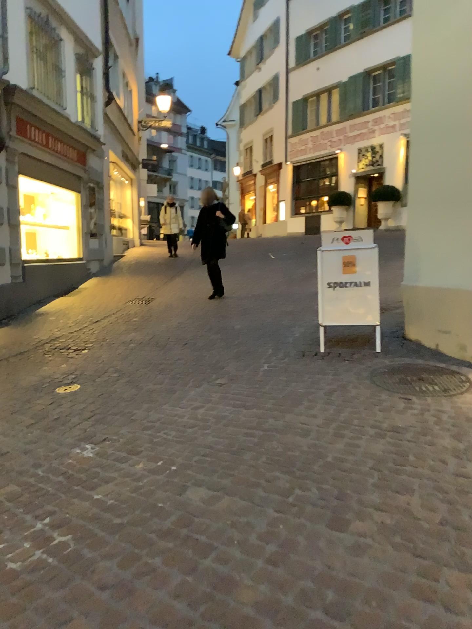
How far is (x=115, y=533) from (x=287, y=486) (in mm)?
809

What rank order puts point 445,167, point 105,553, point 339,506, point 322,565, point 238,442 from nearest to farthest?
point 322,565 < point 105,553 < point 339,506 < point 238,442 < point 445,167

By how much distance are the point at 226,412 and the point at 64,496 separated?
121 cm

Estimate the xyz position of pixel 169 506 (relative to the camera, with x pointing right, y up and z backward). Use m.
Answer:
(-0.30, -0.91, -2.40)

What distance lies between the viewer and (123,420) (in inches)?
136

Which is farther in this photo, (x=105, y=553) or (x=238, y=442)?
(x=238, y=442)

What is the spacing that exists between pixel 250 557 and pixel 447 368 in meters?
2.76

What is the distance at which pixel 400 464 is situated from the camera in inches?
103

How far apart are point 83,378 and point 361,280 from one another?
8.46 ft

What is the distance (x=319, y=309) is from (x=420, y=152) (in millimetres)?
1631

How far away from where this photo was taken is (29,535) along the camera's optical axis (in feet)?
7.44

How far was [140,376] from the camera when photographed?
14.2 ft

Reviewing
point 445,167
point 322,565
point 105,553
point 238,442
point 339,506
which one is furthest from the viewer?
point 445,167

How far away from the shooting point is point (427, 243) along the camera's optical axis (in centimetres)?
462

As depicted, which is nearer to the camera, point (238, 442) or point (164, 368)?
point (238, 442)

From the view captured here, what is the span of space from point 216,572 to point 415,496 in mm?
971

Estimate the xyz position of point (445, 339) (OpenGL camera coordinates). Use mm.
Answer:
(1821, -273, -4523)

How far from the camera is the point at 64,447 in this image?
10.2ft

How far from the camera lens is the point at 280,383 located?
395cm

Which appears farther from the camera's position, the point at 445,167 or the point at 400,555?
the point at 445,167

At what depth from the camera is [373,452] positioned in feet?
9.05

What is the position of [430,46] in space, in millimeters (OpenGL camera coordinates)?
(1654, 2211, -4418)

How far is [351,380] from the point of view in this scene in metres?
3.90
